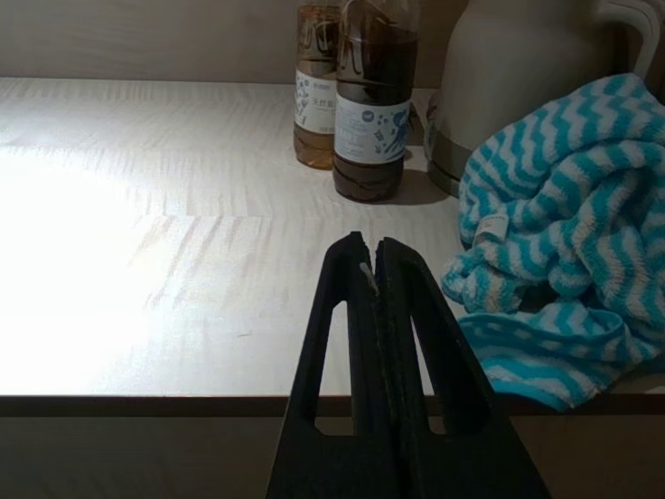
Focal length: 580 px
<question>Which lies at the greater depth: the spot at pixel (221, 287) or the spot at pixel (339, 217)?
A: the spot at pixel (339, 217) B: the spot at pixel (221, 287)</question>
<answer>A: the spot at pixel (339, 217)</answer>
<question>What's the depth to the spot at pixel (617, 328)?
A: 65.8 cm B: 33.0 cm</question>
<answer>B: 33.0 cm</answer>
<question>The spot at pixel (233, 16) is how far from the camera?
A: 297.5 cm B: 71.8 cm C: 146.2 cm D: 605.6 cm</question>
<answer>B: 71.8 cm</answer>
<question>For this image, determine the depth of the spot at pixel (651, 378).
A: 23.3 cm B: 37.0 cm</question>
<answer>B: 37.0 cm</answer>
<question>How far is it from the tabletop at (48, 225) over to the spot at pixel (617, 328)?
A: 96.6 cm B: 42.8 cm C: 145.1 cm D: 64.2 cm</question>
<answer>B: 42.8 cm</answer>
